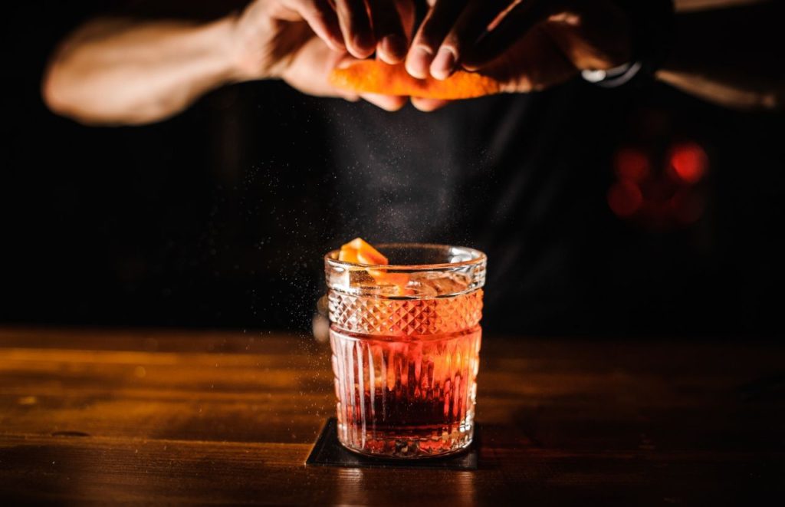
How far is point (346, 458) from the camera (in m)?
0.563
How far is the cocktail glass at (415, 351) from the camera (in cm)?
56.3
